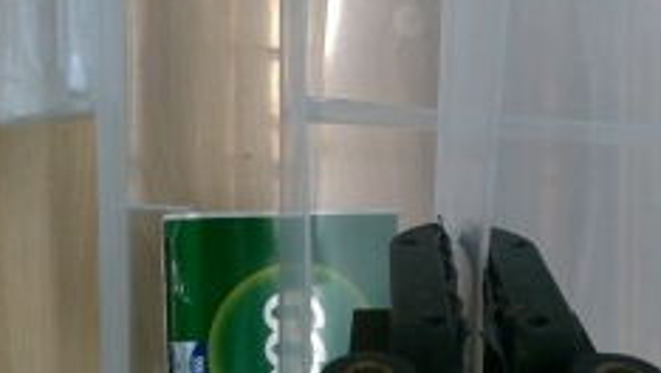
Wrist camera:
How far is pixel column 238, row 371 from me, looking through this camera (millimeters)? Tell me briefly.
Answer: The z-distance from the camera to pixel column 238, row 371 is 188 mm.
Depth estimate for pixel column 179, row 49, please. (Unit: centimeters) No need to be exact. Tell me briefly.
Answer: Along the camera's viewing axis, pixel column 179, row 49 is 27 cm out.
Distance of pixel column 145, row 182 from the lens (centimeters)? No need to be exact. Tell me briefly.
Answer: In camera coordinates, pixel column 145, row 182 has a depth of 26 cm.
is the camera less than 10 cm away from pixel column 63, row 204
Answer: No
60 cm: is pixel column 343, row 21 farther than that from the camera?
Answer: No
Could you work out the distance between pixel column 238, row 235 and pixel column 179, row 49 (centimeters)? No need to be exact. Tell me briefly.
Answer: The straight-line distance between pixel column 238, row 235 and pixel column 179, row 49 is 11 cm.
